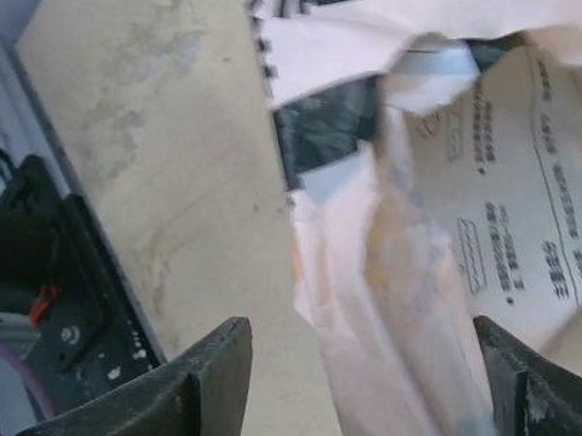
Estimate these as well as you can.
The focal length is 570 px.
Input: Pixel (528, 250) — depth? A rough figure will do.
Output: 17cm
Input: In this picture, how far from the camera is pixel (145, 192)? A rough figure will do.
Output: 44cm
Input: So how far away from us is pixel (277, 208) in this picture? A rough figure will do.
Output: 36cm
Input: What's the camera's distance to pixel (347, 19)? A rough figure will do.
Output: 14cm
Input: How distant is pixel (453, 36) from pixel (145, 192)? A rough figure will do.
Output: 34cm
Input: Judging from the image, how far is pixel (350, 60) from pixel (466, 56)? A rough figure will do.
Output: 3cm
